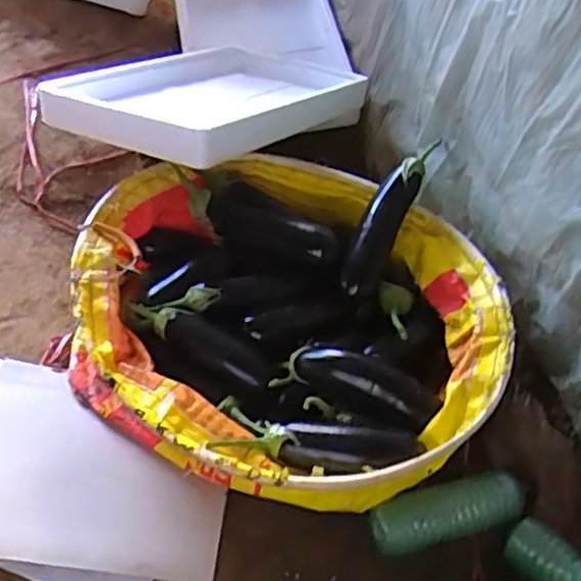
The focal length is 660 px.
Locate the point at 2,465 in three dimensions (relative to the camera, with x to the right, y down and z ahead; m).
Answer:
(-0.381, 0.231, 0.899)

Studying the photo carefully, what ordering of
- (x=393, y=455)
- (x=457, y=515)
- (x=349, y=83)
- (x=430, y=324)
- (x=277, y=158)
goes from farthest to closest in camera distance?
(x=349, y=83)
(x=277, y=158)
(x=430, y=324)
(x=457, y=515)
(x=393, y=455)

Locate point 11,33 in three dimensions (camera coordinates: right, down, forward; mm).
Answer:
(-622, -574, 1468)

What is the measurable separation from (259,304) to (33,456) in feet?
1.265

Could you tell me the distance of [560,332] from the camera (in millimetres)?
967

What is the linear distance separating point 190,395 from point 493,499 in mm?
444

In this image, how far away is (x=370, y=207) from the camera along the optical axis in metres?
1.110

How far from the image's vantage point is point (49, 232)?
1.212 metres

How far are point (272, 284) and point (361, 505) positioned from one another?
0.365 metres

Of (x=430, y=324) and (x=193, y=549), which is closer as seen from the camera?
(x=193, y=549)

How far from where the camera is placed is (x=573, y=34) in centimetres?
85.3

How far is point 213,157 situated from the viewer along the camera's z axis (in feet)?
3.157

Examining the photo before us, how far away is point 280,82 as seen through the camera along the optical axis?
134.7cm

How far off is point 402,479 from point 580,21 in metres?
0.628

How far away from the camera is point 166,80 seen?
1.206 metres

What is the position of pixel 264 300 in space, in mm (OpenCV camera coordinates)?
(-41, 15, 1057)

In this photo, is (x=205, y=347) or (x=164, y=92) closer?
(x=205, y=347)

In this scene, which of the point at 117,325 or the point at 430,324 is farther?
the point at 430,324

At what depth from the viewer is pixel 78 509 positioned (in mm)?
876

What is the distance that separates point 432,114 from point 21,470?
2.854ft

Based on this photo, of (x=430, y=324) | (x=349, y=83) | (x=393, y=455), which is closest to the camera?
(x=393, y=455)

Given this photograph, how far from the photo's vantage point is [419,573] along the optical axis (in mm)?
904

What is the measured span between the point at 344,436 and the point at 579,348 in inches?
13.90
